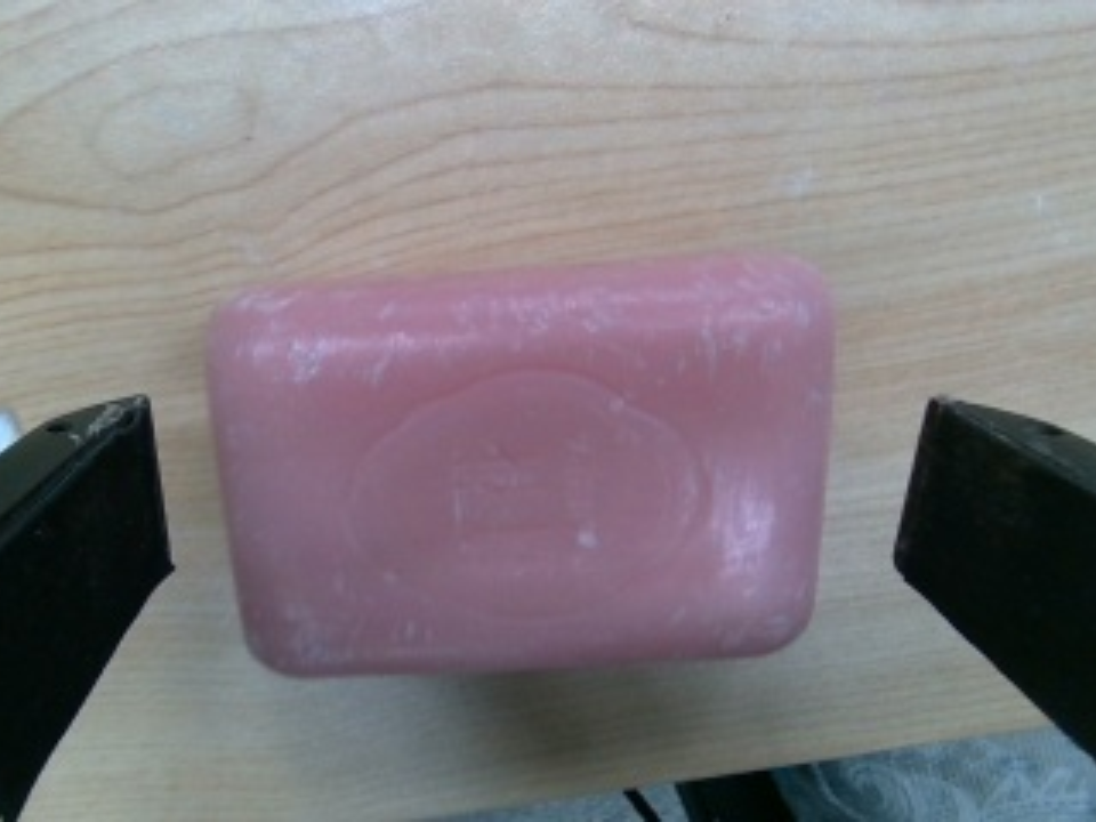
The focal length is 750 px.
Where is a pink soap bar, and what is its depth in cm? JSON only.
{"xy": [525, 443], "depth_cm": 8.8}
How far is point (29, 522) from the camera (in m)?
0.066
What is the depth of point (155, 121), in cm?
10.8
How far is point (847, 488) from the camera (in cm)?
11.8
